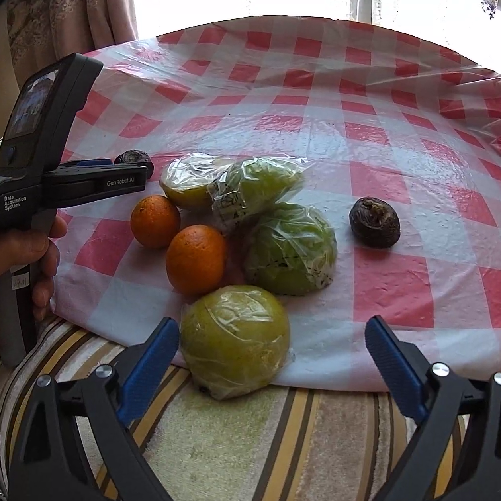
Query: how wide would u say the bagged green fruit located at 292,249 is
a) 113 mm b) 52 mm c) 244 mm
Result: b
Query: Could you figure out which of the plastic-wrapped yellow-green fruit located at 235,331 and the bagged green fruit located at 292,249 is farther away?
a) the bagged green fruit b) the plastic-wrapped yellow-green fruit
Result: a
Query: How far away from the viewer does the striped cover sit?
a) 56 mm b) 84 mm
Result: b
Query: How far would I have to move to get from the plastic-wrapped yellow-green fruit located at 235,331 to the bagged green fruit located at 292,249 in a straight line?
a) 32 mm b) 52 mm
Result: b
